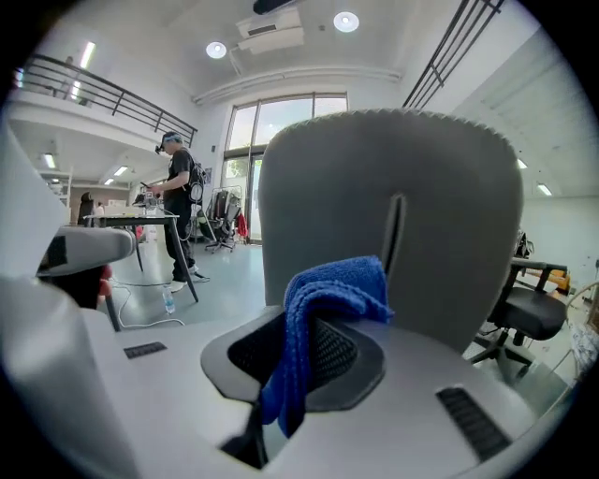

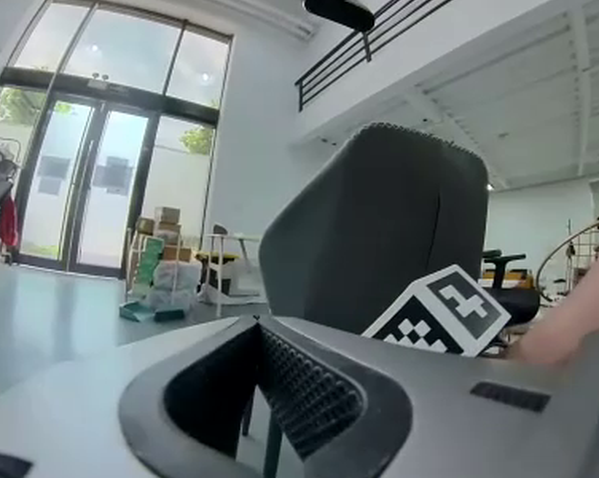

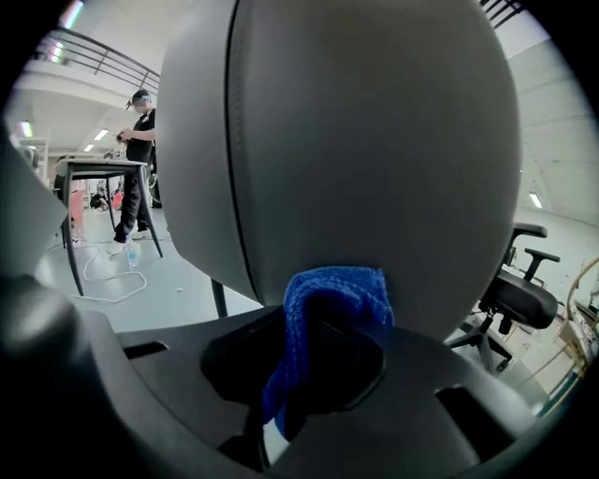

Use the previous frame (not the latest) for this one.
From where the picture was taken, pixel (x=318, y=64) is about 3.44 metres away.
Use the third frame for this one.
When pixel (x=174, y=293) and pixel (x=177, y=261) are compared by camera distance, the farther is pixel (x=177, y=261).
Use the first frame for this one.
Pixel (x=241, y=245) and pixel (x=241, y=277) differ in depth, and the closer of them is pixel (x=241, y=277).
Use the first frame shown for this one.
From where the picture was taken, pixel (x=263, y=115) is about 3.47 metres away.
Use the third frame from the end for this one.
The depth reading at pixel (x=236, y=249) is 3.26 metres.
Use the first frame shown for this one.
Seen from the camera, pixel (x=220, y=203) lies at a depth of 3.36 metres.
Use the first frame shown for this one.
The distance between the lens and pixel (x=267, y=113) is 3.44 metres.
